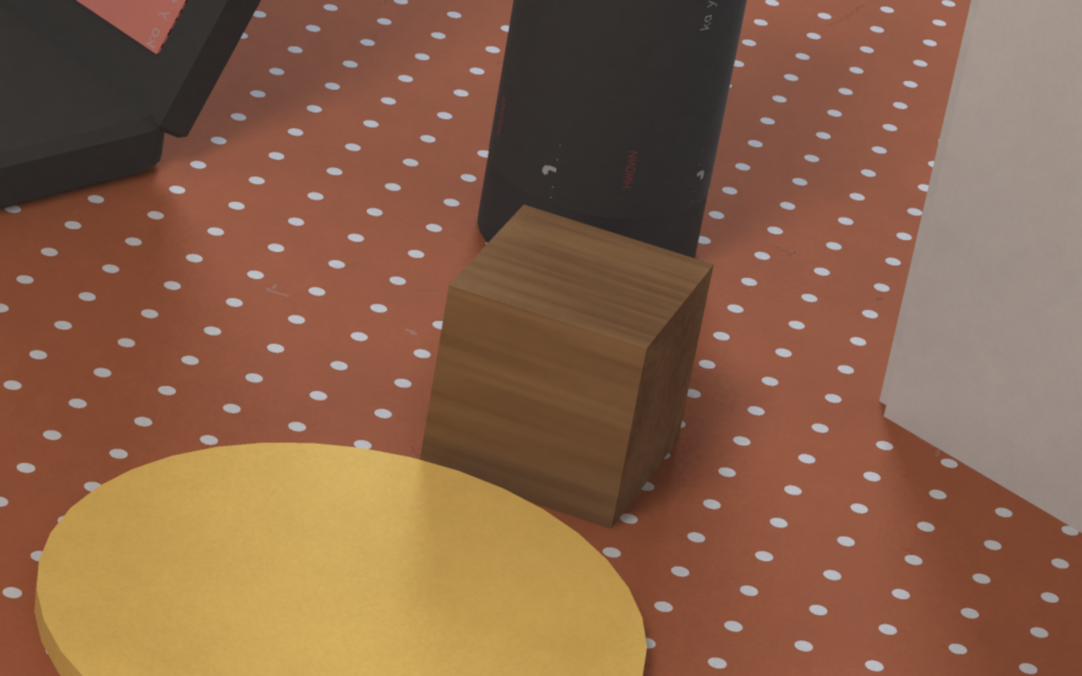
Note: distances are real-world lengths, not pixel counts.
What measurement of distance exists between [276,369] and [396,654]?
0.305 ft

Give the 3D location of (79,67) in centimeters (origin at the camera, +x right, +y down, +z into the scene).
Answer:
(-8.8, -5.2, 75.7)

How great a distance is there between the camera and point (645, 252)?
0.677m

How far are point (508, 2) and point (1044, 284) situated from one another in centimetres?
19.9

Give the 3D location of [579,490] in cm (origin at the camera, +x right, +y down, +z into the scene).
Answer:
(0.6, 2.5, 66.3)

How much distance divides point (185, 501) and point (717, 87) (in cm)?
14.3

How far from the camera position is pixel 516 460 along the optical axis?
66.5 cm

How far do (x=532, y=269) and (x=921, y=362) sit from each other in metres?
0.080

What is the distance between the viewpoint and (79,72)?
2.477 ft

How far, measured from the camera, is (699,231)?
2.462 feet

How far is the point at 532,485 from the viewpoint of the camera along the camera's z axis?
0.666 meters

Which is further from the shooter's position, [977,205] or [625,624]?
[977,205]

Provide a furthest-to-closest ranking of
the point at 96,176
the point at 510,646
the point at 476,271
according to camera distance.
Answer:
the point at 96,176, the point at 476,271, the point at 510,646

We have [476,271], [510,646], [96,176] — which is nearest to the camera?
[510,646]

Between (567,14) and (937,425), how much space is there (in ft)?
0.325

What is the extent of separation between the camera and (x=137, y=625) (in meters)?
0.610

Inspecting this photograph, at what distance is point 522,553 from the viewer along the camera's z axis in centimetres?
64.5

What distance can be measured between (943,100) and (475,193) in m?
0.122

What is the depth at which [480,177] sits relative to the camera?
770 mm

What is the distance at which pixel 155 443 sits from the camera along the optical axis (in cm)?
66.5

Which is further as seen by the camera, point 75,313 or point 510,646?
point 75,313

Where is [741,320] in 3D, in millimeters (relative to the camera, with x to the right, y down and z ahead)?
(37, -3, 735)
